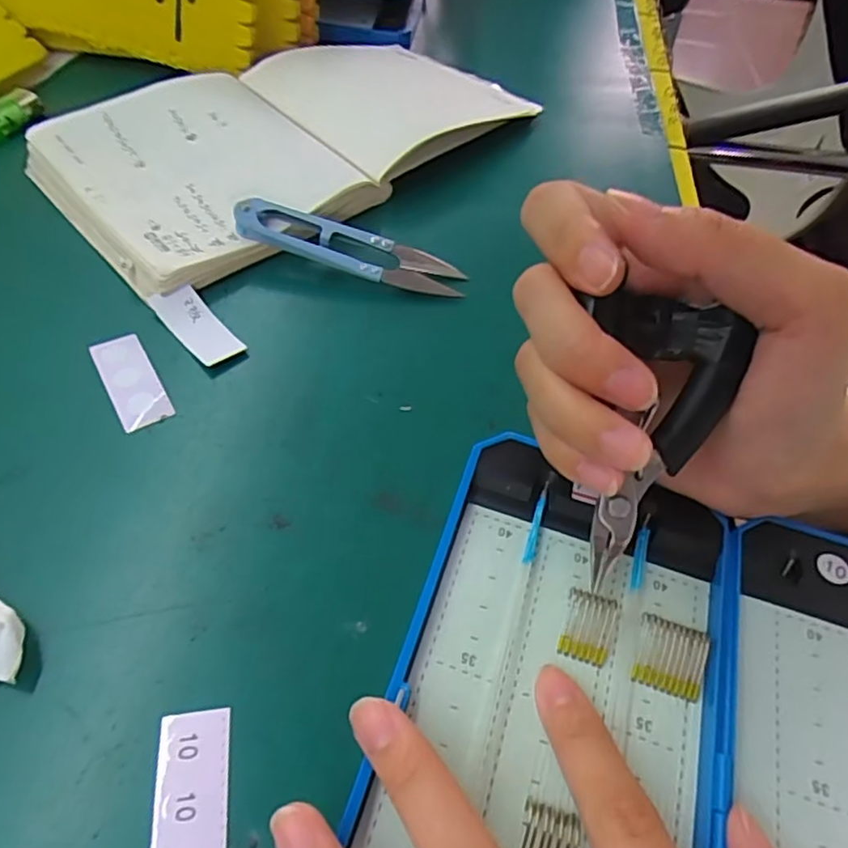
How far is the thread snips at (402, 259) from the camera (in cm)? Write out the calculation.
Edge pixels: (234, 216), (462, 292)
Physical span ≈ 10.7 cm
Span in the image = √((462 − 234)² + (292 − 216)²) = 240 px
Focal length ≈ 610 px
Depth = focal length × physical span / span in the image = 610 × 10.7 / 240 = 27.2 cm
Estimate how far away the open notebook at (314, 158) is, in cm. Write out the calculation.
Edge pixels: (70, 223), (496, 83)
Physical span ≈ 23.5 cm
Span in the image = √((496 − 70)² + (223 − 83)²) = 448 px
Depth = focal length × physical span / span in the image = 610 × 23.5 / 448 = 32.0 cm
